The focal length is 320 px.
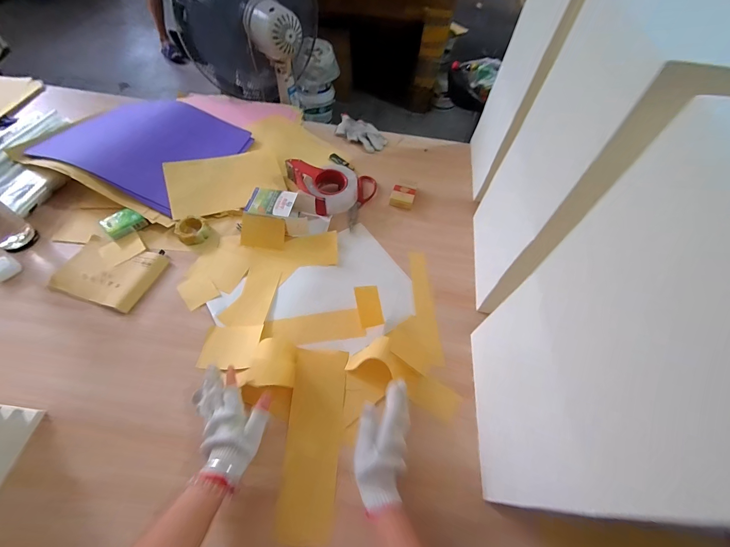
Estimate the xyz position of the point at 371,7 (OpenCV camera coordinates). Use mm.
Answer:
(42, -1716, 2054)

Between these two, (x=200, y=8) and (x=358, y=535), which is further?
(x=200, y=8)

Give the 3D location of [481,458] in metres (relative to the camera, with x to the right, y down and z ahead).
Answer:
(0.180, 0.285, 0.492)

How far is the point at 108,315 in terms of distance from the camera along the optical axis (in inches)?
23.80

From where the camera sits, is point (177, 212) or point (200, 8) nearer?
point (177, 212)

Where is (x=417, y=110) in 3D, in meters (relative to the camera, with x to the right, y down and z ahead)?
(0.416, -1.283, 2.506)

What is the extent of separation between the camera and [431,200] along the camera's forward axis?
801 millimetres

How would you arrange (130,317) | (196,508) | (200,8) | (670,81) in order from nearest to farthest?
(670,81) → (196,508) → (130,317) → (200,8)

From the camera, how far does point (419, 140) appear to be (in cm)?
97.3

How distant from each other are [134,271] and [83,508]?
39.6 centimetres

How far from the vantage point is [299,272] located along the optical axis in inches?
26.91

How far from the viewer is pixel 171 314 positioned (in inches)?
23.89

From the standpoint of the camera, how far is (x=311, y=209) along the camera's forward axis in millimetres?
760

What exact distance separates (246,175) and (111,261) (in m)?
0.349

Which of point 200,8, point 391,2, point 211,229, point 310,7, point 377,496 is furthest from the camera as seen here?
point 391,2

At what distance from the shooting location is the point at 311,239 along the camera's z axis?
0.717 meters

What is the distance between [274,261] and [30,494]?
495 millimetres

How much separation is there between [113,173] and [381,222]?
0.622 meters

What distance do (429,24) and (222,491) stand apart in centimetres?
261.8

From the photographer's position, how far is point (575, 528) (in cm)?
42.3

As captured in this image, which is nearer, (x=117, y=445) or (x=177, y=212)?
(x=117, y=445)

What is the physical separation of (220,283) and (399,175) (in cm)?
52.0

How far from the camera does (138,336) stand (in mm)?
586
